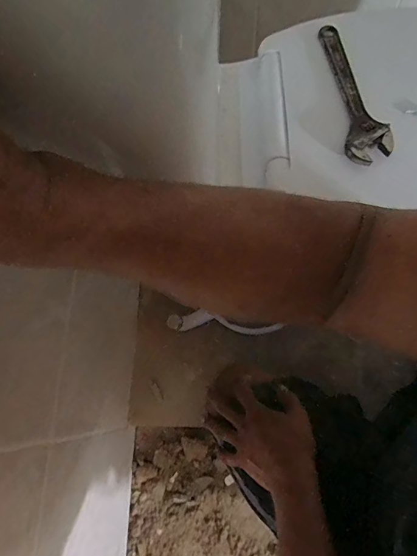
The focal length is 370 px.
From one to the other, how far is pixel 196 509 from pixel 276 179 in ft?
2.15

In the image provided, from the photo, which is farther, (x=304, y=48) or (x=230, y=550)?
(x=230, y=550)

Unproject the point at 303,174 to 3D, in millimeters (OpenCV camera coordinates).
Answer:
(102, -111, 400)

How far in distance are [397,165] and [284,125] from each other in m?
0.13

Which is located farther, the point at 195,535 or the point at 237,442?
the point at 195,535

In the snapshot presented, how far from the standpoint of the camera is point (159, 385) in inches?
29.05

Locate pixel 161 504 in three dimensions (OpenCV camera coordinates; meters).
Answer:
(-0.091, 0.445, 0.731)

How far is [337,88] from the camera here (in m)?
0.42

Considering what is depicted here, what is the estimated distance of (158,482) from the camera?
0.74m

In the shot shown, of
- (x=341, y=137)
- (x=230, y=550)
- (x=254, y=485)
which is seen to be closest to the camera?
(x=341, y=137)

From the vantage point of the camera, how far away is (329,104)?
1.328 ft

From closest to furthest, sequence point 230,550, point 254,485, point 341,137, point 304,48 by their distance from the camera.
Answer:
point 341,137, point 304,48, point 254,485, point 230,550

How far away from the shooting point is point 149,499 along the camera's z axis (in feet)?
2.40

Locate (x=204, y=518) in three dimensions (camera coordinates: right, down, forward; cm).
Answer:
(-0.8, 47.0, 72.7)

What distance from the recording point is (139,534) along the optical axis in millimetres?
714

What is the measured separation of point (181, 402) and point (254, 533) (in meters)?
0.28

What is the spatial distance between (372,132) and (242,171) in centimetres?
14.1

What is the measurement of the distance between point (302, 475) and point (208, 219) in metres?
0.36

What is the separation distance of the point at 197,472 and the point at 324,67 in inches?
28.60

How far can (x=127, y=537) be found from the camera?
0.72 meters

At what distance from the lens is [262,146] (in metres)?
0.42

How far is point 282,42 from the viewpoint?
449mm

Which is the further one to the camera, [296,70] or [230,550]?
[230,550]
